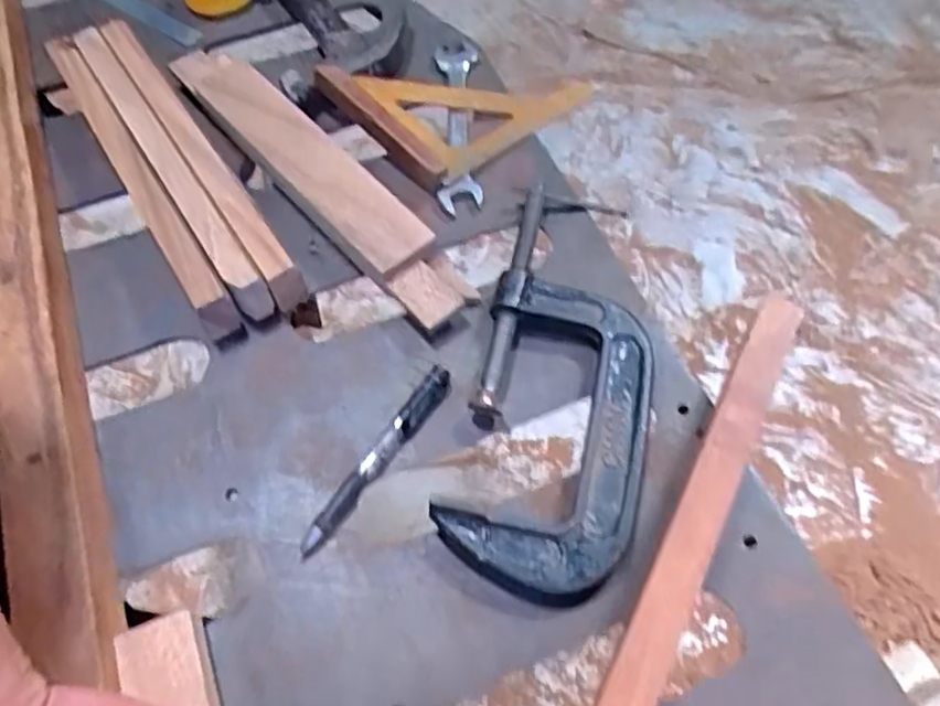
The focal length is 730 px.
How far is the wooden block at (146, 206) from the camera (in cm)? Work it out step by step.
Opposite edges: (60, 38), (229, 336)
True size across the line of sight: about 24.9 cm
Size in pixels = sqrt((229 - 60)^2 + (336 - 38)^2) = 343 px
Depth = focal length * true size / size in pixels = 730 * 24.9 / 343 = 53.0 cm
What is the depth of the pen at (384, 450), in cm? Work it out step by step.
Opposite edges: (448, 370), (301, 559)
True size across the line of sight: about 14.3 cm
Size in pixels = sqrt((448 - 301)^2 + (559 - 370)^2) = 239 px
Depth = focal length * true size / size in pixels = 730 * 14.3 / 239 = 43.7 cm
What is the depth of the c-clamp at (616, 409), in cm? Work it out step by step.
Opposite edges: (591, 206), (478, 573)
True size across the line of sight: about 23.2 cm
Size in pixels = sqrt((591 - 478)^2 + (573 - 206)^2) = 384 px
Depth = focal length * true size / size in pixels = 730 * 23.2 / 384 = 44.1 cm
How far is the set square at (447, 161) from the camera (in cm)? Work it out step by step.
Opposite edges: (314, 79), (590, 97)
True size across the line of sight: about 21.4 cm
Size in pixels = sqrt((590 - 314)^2 + (97 - 79)^2) = 277 px
Depth = focal length * true size / size in pixels = 730 * 21.4 / 277 = 56.4 cm
